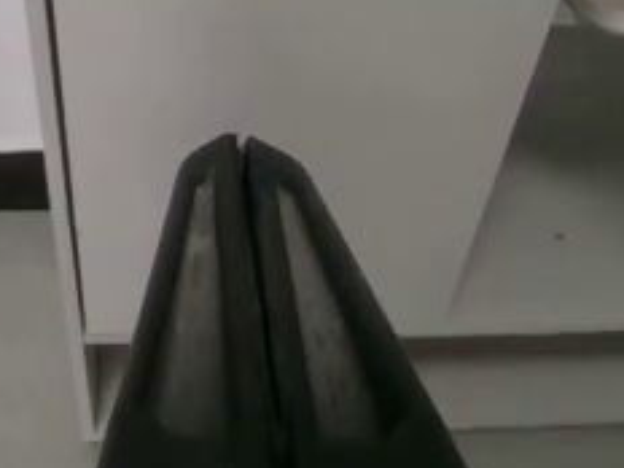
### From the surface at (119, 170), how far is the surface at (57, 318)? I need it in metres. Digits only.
0.321

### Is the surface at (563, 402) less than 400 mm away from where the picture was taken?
nope

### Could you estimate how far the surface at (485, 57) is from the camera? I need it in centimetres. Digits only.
44.0

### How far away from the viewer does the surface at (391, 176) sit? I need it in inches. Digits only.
19.1

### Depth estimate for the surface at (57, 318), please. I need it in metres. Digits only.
0.723

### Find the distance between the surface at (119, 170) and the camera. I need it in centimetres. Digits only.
44.2

